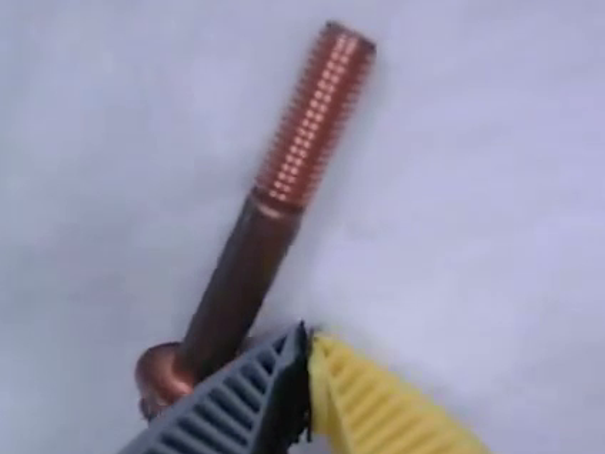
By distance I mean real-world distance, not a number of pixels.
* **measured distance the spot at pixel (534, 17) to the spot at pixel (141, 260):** 3.2 inches
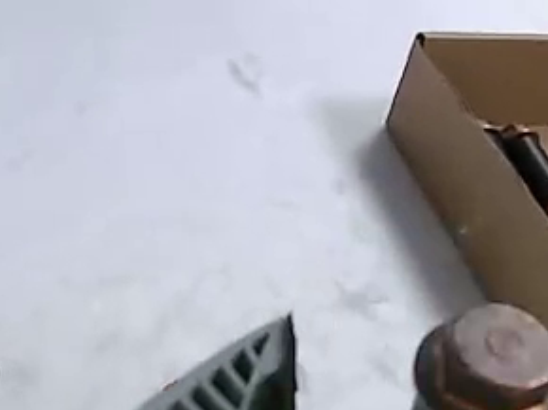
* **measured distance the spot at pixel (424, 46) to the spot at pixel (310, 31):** 3.8 inches
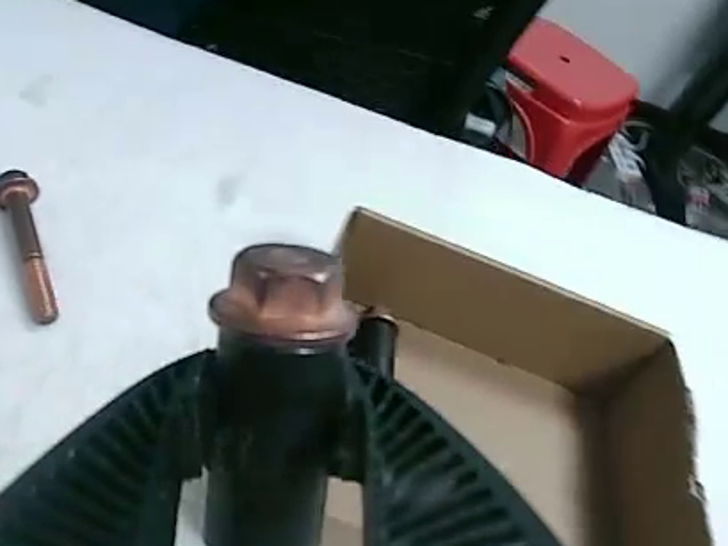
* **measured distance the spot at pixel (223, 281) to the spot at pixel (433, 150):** 7.6 inches
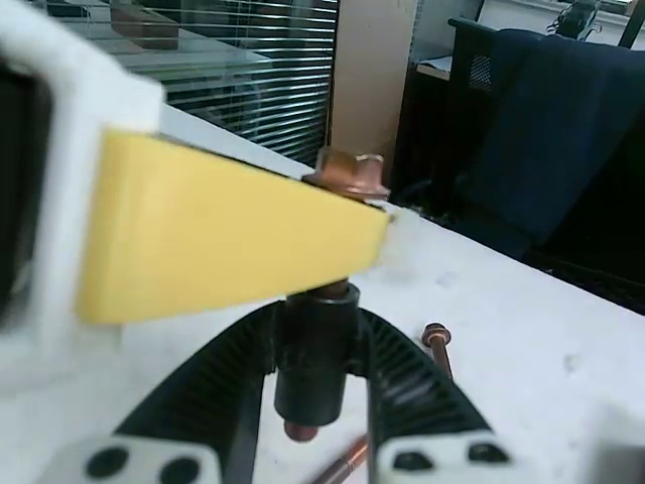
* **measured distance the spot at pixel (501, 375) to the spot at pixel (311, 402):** 8.7 inches
